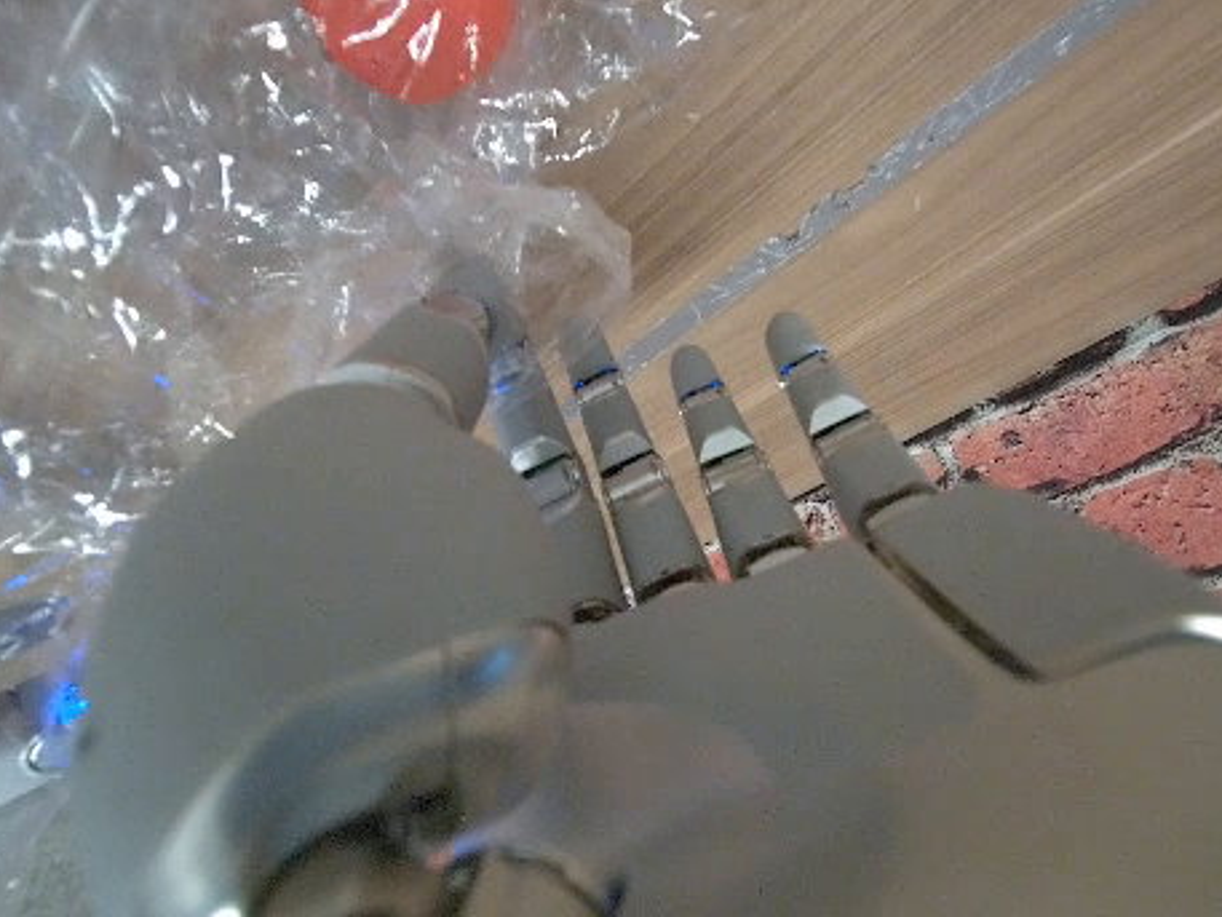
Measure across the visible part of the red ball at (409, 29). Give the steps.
Real size ≈ 4.6 cm
Opposite edges: (316, 29), (512, 29)
Size in the image = 512 − 316 = 196 px
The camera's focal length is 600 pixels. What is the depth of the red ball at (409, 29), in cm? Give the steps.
Depth = focal length × real size / size in the image = 600 × 4.6 / 196 = 14.1 cm
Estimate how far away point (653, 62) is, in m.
0.18
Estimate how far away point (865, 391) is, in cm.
37.6
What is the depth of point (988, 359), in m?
0.38
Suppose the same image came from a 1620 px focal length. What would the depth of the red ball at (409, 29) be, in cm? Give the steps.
Depth = focal length × real size / size in the image = 1620 × 4.6 / 196 = 38.0 cm
